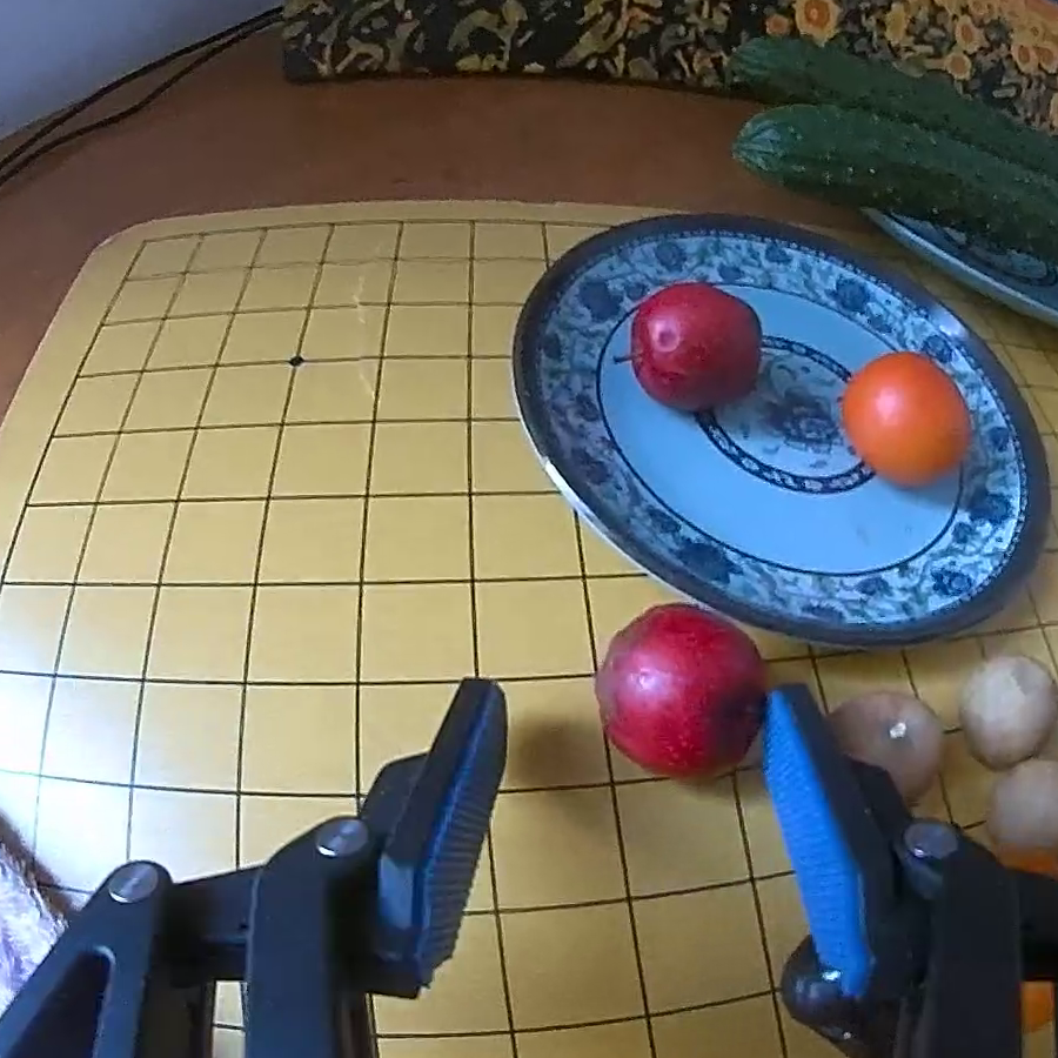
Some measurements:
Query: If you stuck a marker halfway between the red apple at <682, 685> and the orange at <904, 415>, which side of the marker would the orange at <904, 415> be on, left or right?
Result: Right.
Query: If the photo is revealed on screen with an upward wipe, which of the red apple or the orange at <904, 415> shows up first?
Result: The red apple.
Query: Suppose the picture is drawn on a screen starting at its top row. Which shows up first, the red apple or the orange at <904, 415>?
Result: The orange.
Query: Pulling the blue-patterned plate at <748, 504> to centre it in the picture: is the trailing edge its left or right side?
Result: Right.
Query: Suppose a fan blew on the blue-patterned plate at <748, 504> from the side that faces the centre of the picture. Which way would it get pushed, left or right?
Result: Right.
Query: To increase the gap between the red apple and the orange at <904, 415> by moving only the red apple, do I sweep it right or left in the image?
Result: Left.
